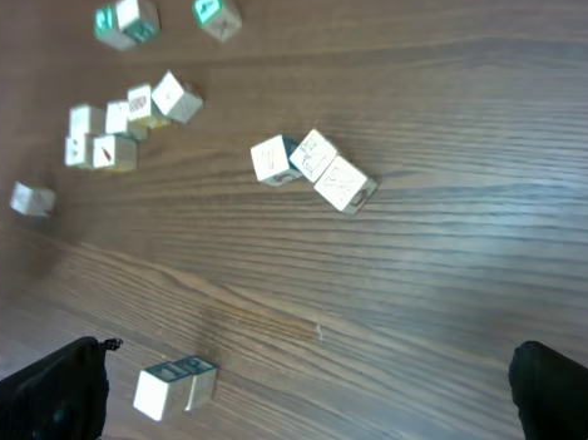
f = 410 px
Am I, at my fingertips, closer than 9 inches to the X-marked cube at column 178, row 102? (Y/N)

N

